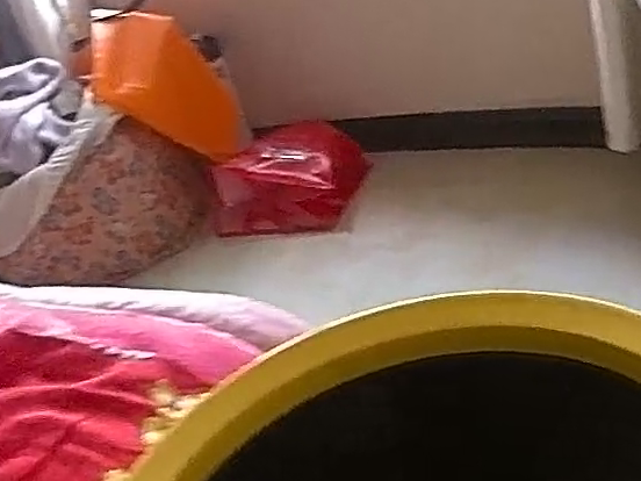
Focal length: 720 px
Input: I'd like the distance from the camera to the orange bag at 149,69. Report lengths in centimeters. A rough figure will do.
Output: The orange bag at 149,69 has a depth from the camera of 148cm.
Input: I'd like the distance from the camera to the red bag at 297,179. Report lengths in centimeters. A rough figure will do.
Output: The red bag at 297,179 has a depth from the camera of 154cm.
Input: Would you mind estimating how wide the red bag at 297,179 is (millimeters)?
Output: The breadth of the red bag at 297,179 is about 358mm.
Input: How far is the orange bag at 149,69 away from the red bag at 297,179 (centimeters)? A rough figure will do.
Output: Going straight from the orange bag at 149,69 to the red bag at 297,179 covers 43cm.
